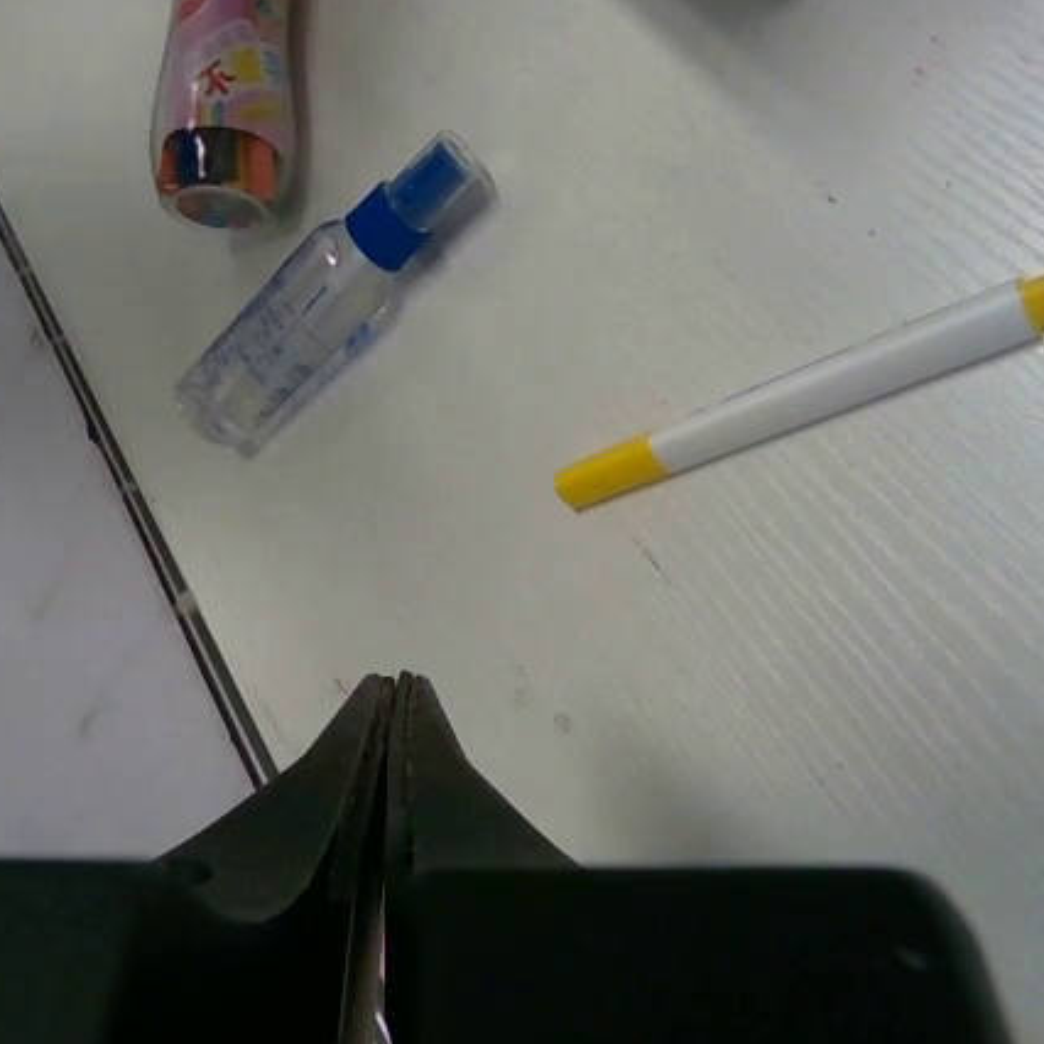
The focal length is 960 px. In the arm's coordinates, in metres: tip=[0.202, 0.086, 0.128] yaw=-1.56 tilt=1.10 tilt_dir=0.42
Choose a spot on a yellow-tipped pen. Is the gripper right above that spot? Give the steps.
Yellow-tipped pen: at (817, 393)
Going straight down, the gripper lands at: (707, 688)
Gap right in the picture ≈ 0.031 m
Gap up in the picture ≈ 0.071 m
Picture right, in the arm's axes = (cos(yaw), sin(yaw)) = (cos(-1.56), sin(-1.56)) = (0.011, -1.000)
Picture up, in the arm's axes = (-sin(yaw), cos(yaw)) = (1.000, 0.011)
Move = gap right * picture right + gap up * picture up = 0.031 * (0.011, -1.000) + 0.071 * (1.000, 0.011) = (0.071, -0.030) m
New position = tip + move = (0.202, 0.086) + (0.071, -0.030) = (0.273, 0.056) m
Length of the move = sqrt(0.071^2 + (-0.030)^2) = 0.077 m
Lined up (within 0.02 m)? 0.077 >= 0.02, so no
